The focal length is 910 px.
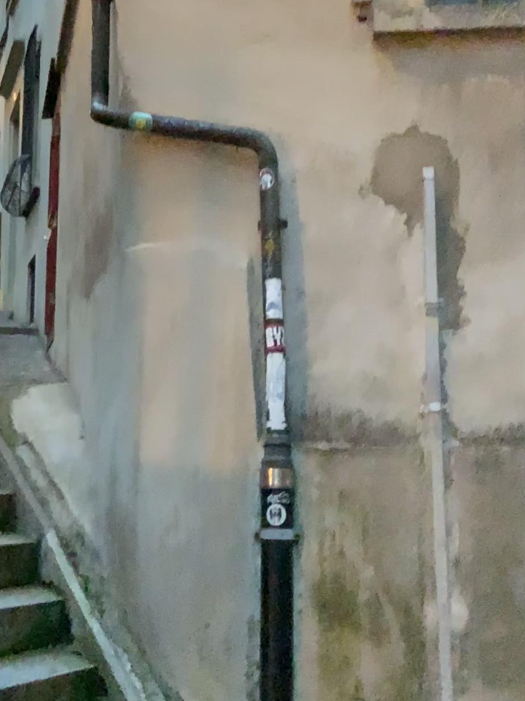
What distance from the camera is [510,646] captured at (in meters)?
3.02

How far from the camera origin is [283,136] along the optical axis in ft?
11.4

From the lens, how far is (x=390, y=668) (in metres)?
3.02

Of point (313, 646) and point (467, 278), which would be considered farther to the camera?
point (467, 278)

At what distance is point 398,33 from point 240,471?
5.75 ft

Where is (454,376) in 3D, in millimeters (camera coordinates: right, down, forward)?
(675, 92, 3234)

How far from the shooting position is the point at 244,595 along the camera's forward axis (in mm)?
3093

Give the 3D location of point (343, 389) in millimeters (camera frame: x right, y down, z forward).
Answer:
(289, 140, 3278)

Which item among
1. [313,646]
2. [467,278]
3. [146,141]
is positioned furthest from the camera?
[146,141]

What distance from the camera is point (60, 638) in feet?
11.3

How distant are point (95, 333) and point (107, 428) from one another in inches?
15.6

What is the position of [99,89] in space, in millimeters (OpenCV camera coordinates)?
(-665, -1063, 3671)

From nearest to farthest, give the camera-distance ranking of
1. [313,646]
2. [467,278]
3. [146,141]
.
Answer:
[313,646] < [467,278] < [146,141]

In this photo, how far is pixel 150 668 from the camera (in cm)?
327

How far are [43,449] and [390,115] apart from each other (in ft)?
7.31

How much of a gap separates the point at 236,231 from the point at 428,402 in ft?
3.11

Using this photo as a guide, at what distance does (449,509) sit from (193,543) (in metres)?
0.89

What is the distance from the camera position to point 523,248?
131 inches

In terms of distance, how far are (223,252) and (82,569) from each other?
1417 mm

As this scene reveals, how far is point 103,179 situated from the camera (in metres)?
3.70

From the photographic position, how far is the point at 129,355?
11.3 feet
